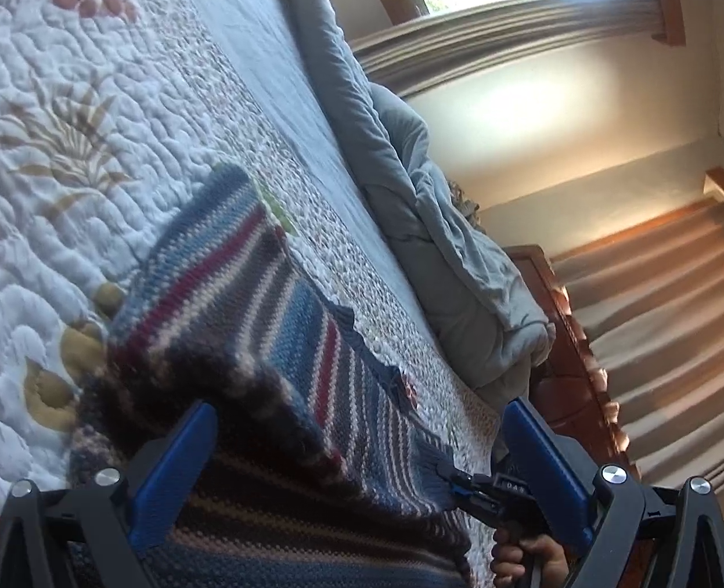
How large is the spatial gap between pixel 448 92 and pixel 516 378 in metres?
1.430

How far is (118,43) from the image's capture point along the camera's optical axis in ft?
0.495

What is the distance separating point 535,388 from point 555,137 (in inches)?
60.97

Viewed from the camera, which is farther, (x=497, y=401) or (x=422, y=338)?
(x=497, y=401)

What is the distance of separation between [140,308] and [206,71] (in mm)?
303

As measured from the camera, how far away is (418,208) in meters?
0.855

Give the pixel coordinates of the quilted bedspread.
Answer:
(12, 96)

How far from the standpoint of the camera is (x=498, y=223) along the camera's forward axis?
2.099 meters

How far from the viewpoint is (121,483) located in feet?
0.195

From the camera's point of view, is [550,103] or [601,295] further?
[550,103]

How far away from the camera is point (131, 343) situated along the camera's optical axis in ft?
0.328

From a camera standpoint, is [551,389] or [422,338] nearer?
[422,338]

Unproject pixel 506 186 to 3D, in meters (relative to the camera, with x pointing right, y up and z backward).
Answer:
(0.944, 0.707, -2.120)

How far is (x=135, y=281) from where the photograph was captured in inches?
5.46

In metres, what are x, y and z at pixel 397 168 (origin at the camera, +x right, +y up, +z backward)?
(0.087, 0.308, -0.831)

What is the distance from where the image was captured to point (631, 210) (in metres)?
1.666

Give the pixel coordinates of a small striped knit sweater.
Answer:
(267, 368)

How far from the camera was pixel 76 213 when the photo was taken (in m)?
0.113

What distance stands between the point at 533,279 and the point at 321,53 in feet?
4.732

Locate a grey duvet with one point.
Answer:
(418, 206)
